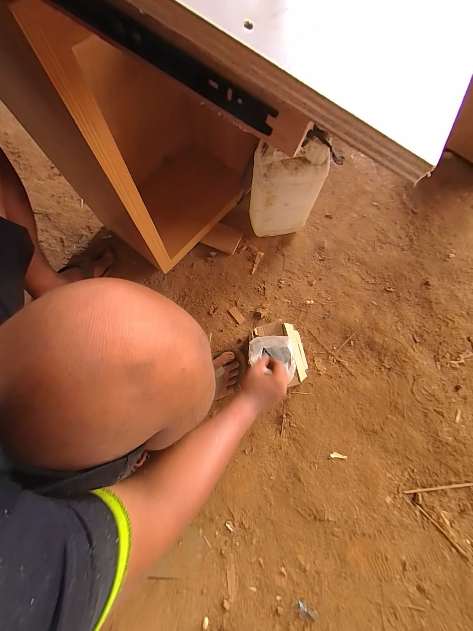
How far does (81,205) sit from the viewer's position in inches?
30.23

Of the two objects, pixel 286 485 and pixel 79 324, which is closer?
pixel 79 324

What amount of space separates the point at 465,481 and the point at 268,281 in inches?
30.73

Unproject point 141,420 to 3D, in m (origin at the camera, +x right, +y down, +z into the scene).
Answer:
(-0.075, 0.082, 0.175)

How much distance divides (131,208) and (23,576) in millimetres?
482

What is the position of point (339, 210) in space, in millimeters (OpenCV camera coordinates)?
(383, -388, 829)

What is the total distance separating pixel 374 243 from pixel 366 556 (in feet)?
2.969

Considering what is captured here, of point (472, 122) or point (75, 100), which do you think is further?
point (472, 122)

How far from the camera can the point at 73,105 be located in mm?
271

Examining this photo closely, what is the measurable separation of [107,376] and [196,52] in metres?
0.249

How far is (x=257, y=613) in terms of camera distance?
0.531 metres

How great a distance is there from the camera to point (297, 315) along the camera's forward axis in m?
0.733

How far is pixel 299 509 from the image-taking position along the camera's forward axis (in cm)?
58.7

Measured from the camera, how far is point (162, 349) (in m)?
0.174

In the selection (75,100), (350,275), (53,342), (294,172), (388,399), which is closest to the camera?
(53,342)

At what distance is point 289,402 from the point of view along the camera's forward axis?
2.171 feet

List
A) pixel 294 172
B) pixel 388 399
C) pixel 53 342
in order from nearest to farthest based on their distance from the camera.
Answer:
pixel 53 342
pixel 294 172
pixel 388 399

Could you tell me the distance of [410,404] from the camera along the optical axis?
26.14 inches

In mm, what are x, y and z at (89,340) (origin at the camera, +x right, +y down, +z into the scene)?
(-96, 17, 147)

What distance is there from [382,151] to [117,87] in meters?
0.680

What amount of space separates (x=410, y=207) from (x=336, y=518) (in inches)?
41.34

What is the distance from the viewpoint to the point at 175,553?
0.563m

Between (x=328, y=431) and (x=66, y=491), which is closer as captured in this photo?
(x=66, y=491)
